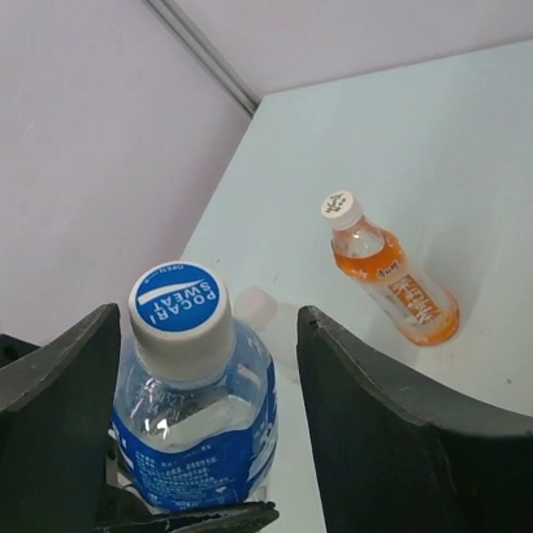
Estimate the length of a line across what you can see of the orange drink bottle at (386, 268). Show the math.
True size: about 4.7 cm
Edge pixels: (365, 289), (404, 252)
Size in the image = sqrt((404 - 365)^2 + (289 - 252)^2) = 54 px
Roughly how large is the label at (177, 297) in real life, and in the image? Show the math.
True size: about 2.4 cm
Edge pixels: (137, 297), (219, 297)
Size in the image = 219 - 137 = 82 px
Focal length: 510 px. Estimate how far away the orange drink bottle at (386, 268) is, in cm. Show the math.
Distance = focal length * true size / size in the image = 510 * 4.7 / 54 = 44.4 cm
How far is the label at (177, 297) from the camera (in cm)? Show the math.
Distance = focal length * true size / size in the image = 510 * 2.4 / 82 = 14.9 cm
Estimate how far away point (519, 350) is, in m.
0.47
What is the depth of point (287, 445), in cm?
58.5
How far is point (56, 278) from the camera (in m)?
0.85
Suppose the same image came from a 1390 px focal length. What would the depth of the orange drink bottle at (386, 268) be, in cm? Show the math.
Distance = focal length * true size / size in the image = 1390 * 4.7 / 54 = 121.0 cm
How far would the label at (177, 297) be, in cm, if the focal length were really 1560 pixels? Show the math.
Distance = focal length * true size / size in the image = 1560 * 2.4 / 82 = 45.7 cm
